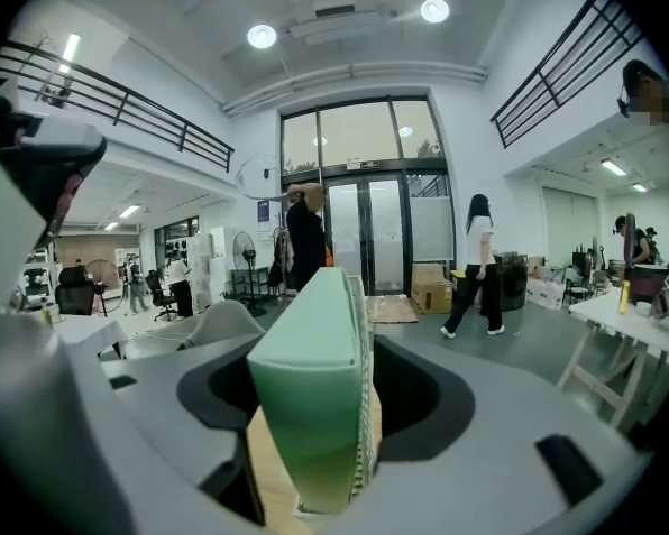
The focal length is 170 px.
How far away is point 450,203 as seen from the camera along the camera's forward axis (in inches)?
103.33

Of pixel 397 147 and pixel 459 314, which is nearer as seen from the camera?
pixel 459 314

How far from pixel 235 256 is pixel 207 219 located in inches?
68.43

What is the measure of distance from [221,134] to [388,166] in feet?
11.988

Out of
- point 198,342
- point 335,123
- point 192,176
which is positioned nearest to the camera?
point 198,342

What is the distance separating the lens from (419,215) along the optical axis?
2791 mm

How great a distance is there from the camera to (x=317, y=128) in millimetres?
2937

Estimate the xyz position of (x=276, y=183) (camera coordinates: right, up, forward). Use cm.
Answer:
(-114.2, 166.5, 301.8)

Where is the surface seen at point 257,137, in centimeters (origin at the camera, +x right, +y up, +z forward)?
(-165.3, 280.7, 287.6)

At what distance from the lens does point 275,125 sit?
2.801 m

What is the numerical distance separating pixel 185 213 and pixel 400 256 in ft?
18.083

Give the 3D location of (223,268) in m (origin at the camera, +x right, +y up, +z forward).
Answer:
(-2.128, -0.042, 2.913)

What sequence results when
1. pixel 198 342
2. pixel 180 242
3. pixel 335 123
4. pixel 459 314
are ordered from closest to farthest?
pixel 198 342
pixel 459 314
pixel 335 123
pixel 180 242

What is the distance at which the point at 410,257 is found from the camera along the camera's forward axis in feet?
9.425

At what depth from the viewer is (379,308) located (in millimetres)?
2551

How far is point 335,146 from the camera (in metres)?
2.935

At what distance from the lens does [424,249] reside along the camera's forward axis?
285.1 cm

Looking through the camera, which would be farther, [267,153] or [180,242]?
[180,242]

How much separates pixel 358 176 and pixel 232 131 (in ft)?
10.688

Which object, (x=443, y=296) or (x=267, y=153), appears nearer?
(x=443, y=296)

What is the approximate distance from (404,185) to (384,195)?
1.357ft

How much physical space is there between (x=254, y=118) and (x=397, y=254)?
4336 millimetres

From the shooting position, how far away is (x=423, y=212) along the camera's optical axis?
276.4 cm
